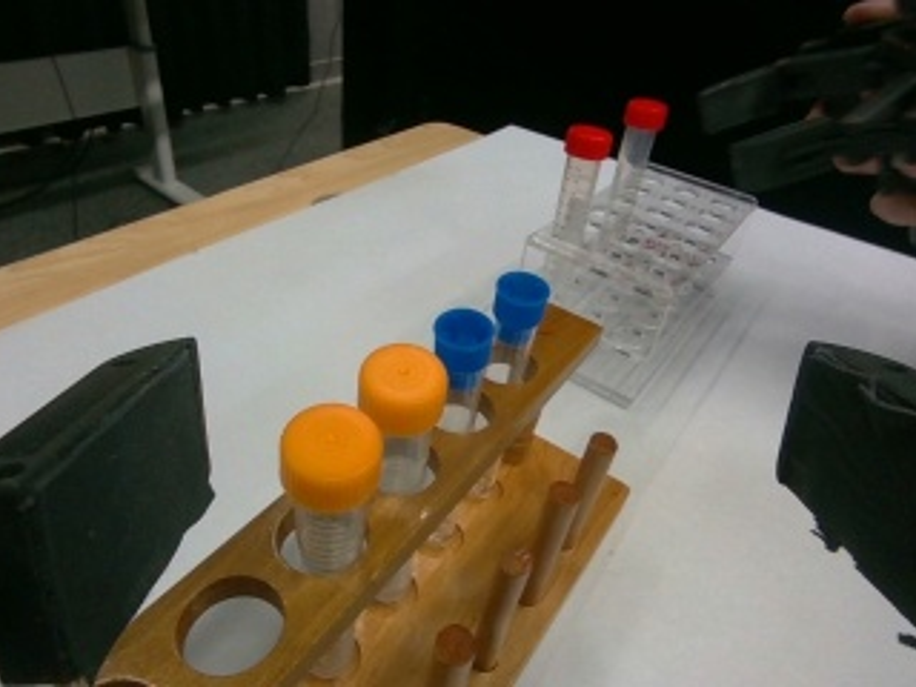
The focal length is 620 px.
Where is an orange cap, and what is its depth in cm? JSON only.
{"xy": [330, 445], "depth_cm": 12.4}
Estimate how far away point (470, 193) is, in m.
0.527
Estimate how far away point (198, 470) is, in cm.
8.6
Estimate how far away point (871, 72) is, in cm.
30.0
